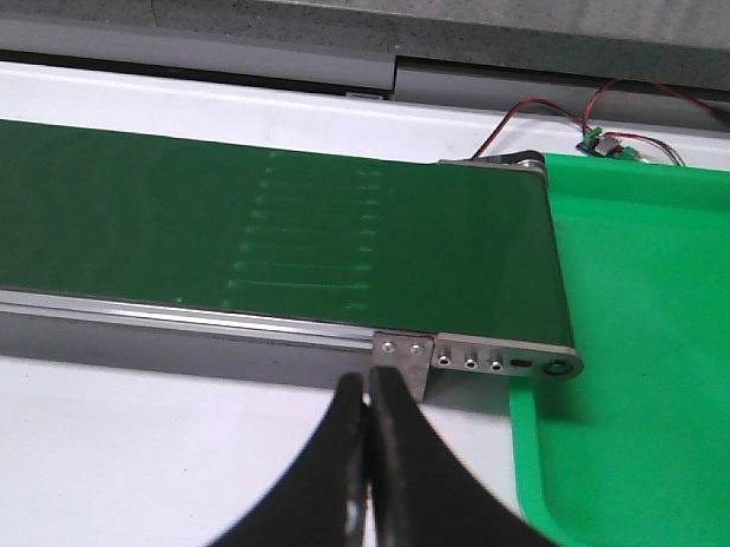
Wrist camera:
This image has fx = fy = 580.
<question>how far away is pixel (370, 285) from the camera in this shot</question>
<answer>roughly 32.9 cm</answer>
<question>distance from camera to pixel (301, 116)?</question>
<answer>roughly 51.6 cm</answer>
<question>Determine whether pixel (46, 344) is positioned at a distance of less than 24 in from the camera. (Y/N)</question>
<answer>Y</answer>
